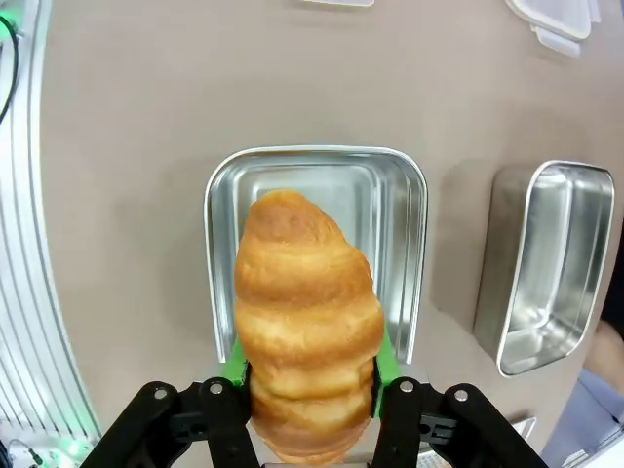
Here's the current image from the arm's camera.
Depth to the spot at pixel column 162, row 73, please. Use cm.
It's about 20.7 centimeters away.

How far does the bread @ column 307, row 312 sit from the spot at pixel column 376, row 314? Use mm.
roughly 24 millimeters

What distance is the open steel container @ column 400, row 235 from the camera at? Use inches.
The camera is 9.1 inches from the open steel container @ column 400, row 235.

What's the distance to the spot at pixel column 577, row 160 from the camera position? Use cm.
I'd say 27.8 centimeters.

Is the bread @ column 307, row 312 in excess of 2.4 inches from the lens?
Yes.

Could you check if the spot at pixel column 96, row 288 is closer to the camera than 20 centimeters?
No.

